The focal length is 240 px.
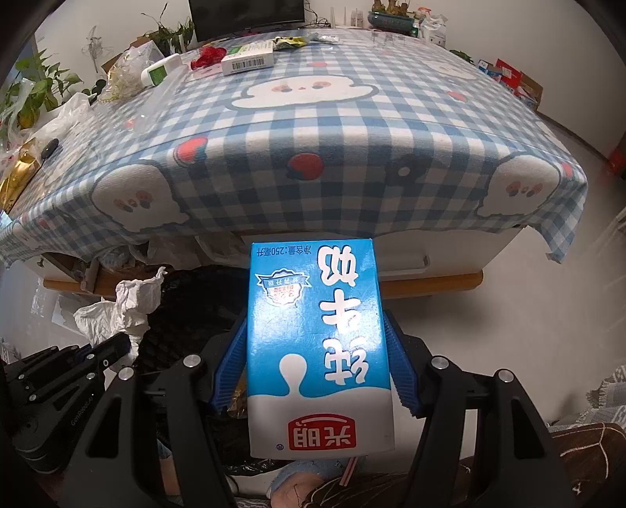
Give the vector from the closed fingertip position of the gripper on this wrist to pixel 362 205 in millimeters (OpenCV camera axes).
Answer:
(31, -73, 46)

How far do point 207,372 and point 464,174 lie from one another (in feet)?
0.621

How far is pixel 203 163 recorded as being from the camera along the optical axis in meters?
0.136

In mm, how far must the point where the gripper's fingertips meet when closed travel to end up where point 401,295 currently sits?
297

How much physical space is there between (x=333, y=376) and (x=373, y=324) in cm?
2.9

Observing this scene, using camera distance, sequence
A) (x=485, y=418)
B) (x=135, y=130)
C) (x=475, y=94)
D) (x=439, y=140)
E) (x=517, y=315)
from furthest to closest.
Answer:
(x=517, y=315) → (x=475, y=94) → (x=135, y=130) → (x=439, y=140) → (x=485, y=418)

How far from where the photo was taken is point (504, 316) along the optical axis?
1.665 feet

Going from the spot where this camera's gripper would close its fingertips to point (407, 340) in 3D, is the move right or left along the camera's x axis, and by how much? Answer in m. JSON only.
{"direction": "right", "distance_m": 0.035}

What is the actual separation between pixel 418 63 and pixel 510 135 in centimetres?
18.6

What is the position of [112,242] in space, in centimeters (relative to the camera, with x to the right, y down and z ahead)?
(-24.4, -1.4, 20.7)

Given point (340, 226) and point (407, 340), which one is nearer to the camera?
point (407, 340)

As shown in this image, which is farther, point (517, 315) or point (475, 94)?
point (517, 315)

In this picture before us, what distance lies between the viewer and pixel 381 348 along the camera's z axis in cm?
9.8

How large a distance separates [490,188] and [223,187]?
8.09 inches

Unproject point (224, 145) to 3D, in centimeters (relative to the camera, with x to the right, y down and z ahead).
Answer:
(-5.9, -6.8, 13.1)

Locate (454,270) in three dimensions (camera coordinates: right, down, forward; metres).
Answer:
(0.236, 0.028, 0.375)

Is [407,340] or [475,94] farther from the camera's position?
[475,94]

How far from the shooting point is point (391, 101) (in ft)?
0.517

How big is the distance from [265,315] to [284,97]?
16.1 cm

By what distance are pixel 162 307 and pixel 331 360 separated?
313mm

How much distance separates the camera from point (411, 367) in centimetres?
7.5

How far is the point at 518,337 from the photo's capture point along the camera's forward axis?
47.3 cm

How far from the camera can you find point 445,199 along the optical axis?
0.554 ft

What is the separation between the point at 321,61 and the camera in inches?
8.65

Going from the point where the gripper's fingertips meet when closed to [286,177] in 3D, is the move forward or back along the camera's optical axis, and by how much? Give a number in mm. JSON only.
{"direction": "forward", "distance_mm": 22}

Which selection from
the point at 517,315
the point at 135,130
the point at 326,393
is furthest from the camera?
the point at 517,315

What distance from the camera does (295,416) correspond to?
3.29 inches
